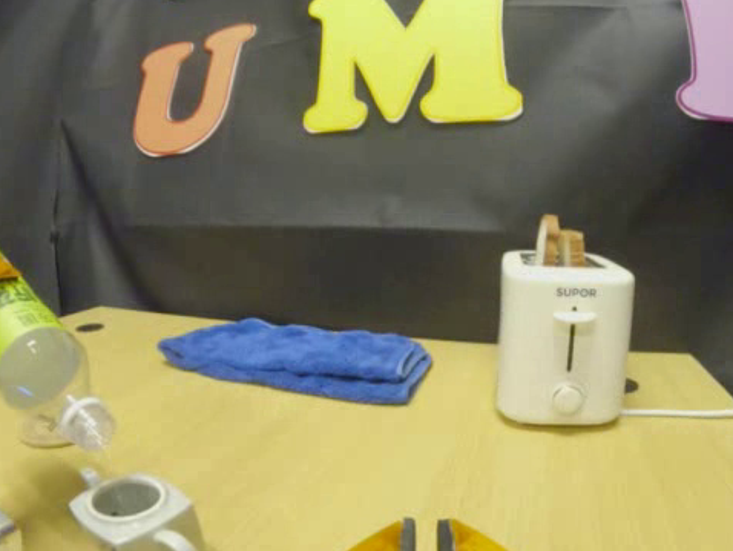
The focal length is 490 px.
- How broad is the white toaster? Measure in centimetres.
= 12.0
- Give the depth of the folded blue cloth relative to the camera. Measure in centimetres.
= 56.2
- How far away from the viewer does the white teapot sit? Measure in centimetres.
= 18.0
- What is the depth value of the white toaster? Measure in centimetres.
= 41.2
